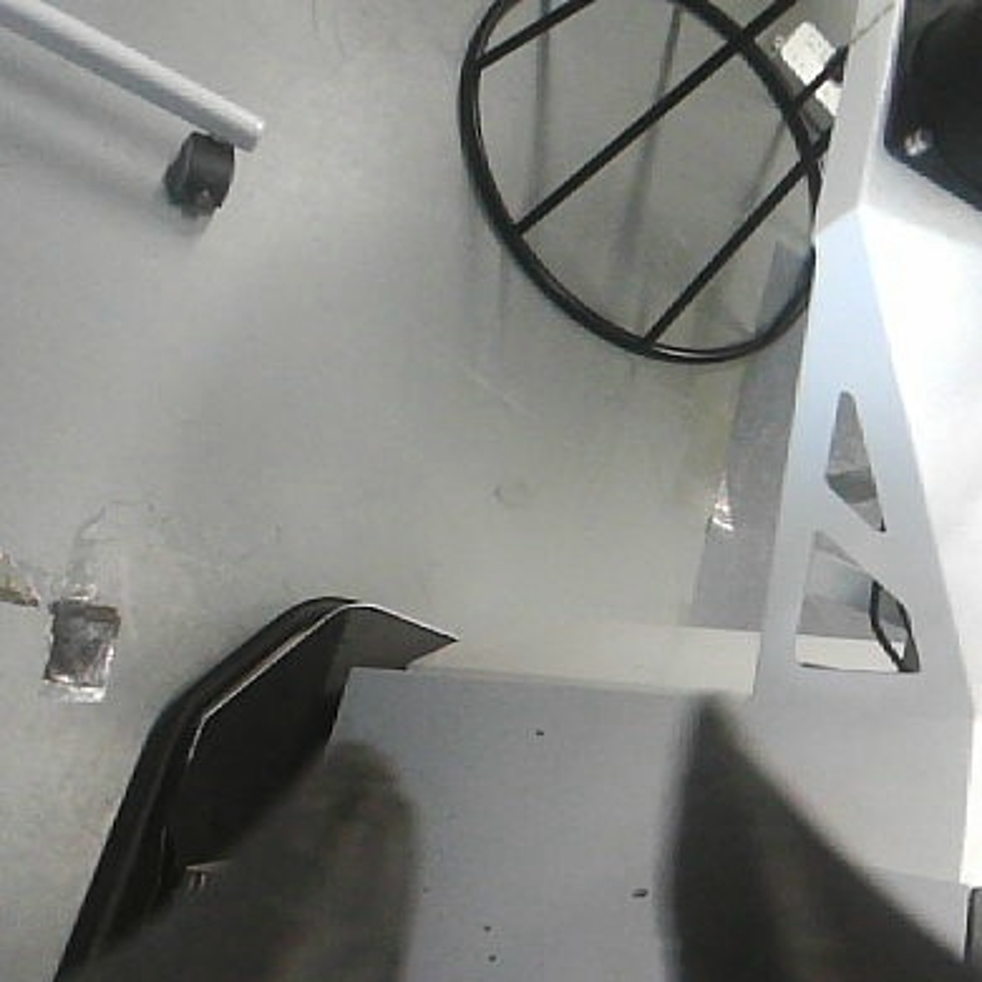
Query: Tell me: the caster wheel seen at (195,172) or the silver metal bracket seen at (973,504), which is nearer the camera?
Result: The silver metal bracket
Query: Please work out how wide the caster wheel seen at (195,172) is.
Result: 2.1 inches
